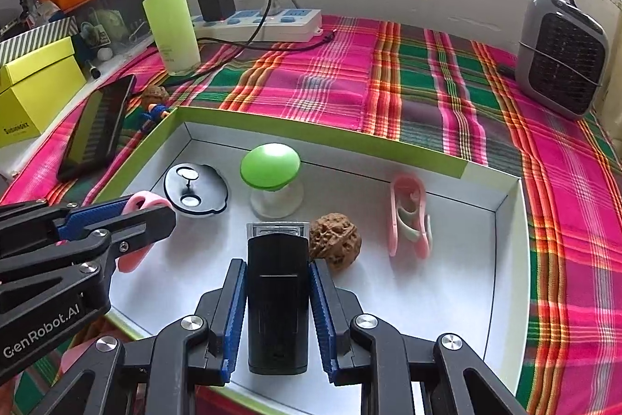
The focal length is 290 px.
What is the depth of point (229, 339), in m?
0.07
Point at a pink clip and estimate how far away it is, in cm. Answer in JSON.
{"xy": [409, 217], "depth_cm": 14.1}
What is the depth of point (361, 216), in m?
0.16
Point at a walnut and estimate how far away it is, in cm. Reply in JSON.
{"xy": [335, 236], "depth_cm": 13.2}
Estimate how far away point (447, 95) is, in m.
0.22
